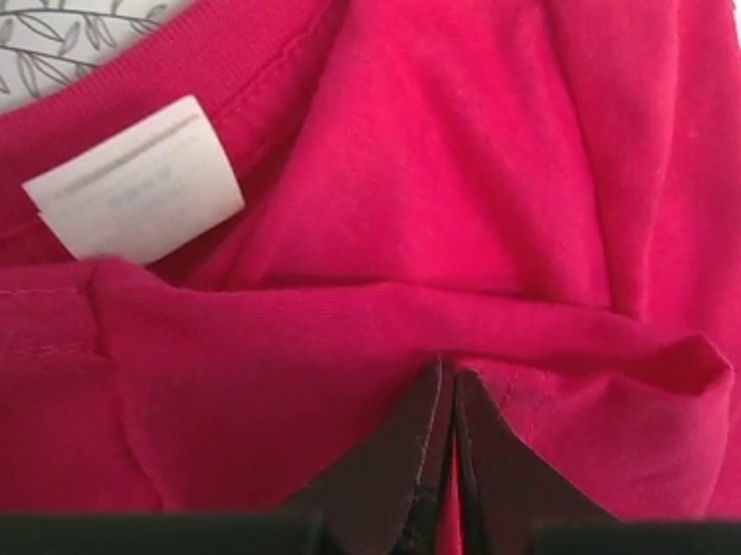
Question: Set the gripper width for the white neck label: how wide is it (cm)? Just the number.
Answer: 2.6

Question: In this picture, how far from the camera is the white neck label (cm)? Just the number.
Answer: 10.8

